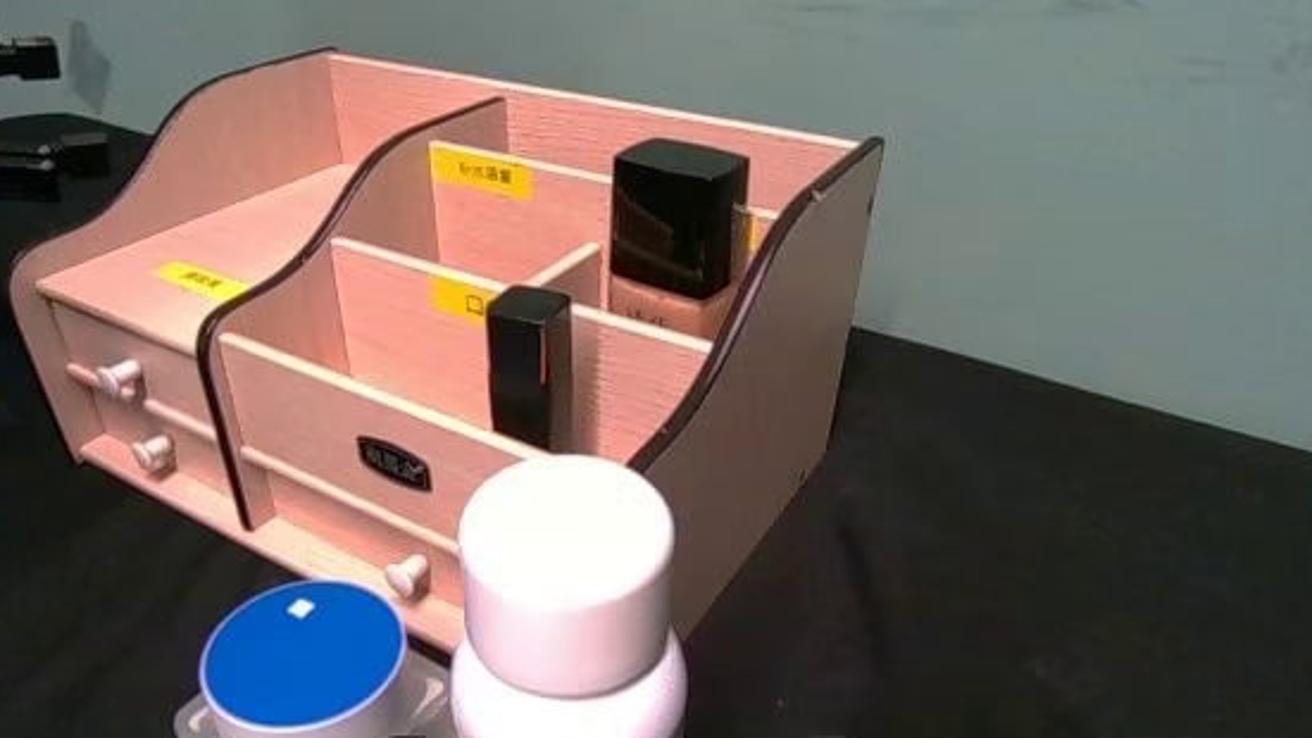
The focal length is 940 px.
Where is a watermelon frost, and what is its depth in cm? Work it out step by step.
Location: (303, 693)
Edge pixels: (206, 705), (405, 655)
Apparent size = √((405 - 206)² + (705 - 655)²) = 205 px
True size ≈ 5.0 cm
Distance from the camera = focal length × true size / apparent size = 940 × 5.0 / 205 = 22.9 cm
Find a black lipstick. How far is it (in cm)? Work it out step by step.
Location: (529, 360)
Edge pixels: (491, 369), (570, 369)
Apparent size = 570 - 491 = 79 px
True size ≈ 2.3 cm
Distance from the camera = focal length × true size / apparent size = 940 × 2.3 / 79 = 27.4 cm
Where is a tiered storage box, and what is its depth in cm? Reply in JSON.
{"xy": [760, 401], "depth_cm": 30.5}
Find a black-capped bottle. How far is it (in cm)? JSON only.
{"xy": [677, 217], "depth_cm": 28.7}
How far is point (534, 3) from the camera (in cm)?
53.5
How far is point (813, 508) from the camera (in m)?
0.378
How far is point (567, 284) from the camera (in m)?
0.339
